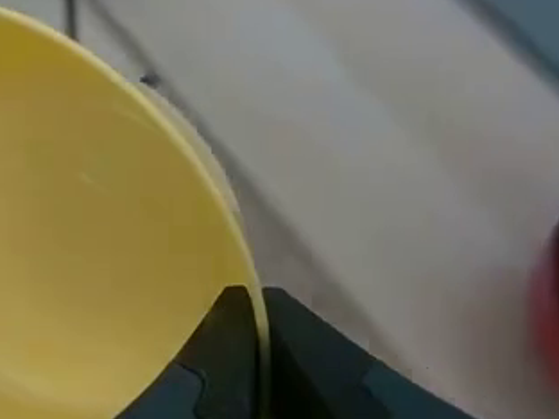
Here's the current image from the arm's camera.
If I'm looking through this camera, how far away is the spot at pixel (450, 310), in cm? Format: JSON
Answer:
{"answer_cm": 27.4}
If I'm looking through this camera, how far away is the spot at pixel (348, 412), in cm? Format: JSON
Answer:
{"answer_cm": 6.4}
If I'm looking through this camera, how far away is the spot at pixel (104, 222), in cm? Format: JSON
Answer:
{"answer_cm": 13.4}
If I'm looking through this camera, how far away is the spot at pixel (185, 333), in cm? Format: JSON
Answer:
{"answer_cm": 13.4}
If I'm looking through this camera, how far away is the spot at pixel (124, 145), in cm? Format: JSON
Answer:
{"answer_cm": 12.5}
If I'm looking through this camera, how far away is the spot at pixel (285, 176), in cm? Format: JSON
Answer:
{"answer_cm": 28.1}
